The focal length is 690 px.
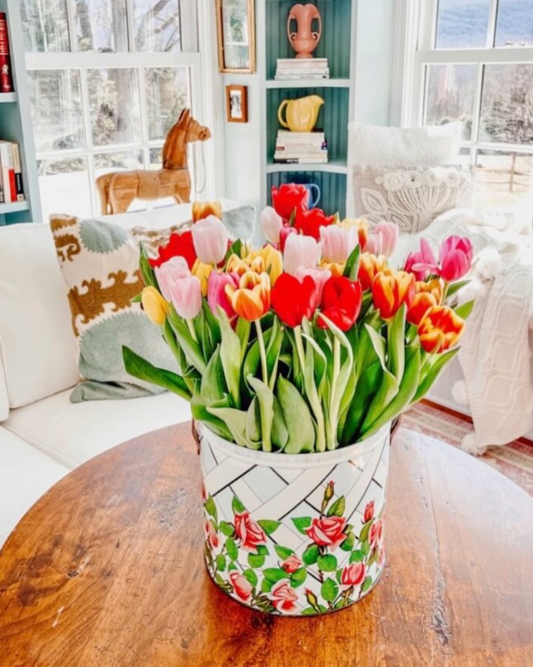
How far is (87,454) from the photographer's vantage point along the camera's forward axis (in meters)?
1.58

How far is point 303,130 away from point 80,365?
1759mm

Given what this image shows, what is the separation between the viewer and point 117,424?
1665 mm

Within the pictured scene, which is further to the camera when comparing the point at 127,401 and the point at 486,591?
the point at 127,401

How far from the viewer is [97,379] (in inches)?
70.7

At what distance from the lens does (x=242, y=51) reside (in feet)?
9.63

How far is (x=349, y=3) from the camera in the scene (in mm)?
2968

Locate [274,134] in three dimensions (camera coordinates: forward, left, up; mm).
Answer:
(3181, -37, 920)

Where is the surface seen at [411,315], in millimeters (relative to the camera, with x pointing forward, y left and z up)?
(740, -154, 19)

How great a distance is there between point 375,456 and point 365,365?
0.12 m

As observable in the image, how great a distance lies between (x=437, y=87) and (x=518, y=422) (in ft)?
4.95

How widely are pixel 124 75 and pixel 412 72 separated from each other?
123cm

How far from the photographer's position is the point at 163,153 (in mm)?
2769

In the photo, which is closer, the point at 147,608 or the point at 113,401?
the point at 147,608

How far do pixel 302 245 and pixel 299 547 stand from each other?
352mm

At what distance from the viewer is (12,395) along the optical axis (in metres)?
1.79

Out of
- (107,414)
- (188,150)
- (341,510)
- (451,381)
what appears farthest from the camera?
(188,150)

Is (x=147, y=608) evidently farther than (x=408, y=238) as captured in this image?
No

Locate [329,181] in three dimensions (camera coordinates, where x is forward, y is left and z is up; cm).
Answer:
(326, -29, 72)

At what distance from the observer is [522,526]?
3.46ft

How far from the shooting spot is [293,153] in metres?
3.07

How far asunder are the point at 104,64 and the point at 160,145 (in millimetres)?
404

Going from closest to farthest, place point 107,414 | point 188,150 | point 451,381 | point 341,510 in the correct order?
point 341,510
point 107,414
point 451,381
point 188,150
